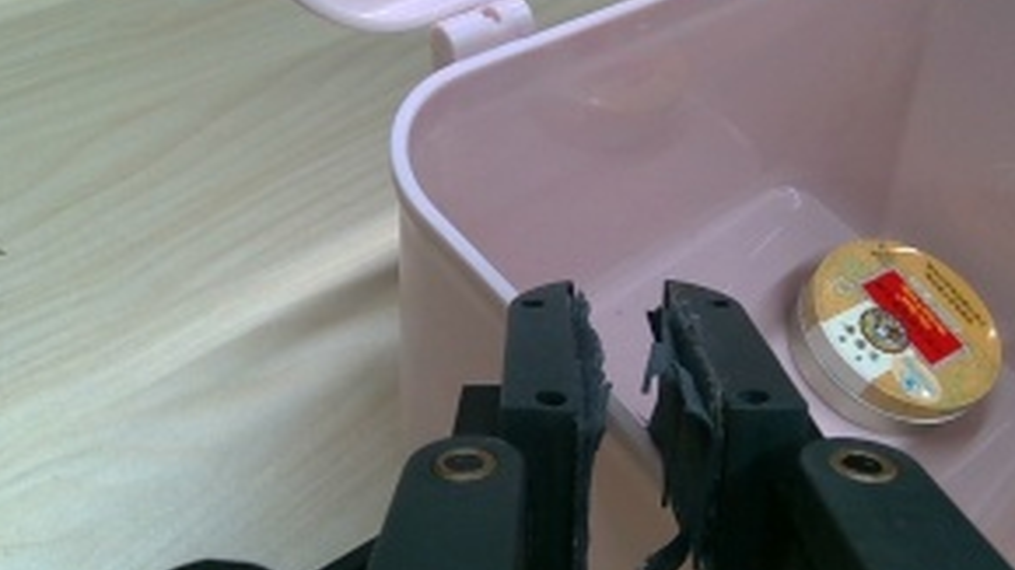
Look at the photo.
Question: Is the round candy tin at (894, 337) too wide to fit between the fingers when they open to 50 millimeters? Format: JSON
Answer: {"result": true}

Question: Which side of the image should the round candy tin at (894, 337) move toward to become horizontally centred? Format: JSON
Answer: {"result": "left"}

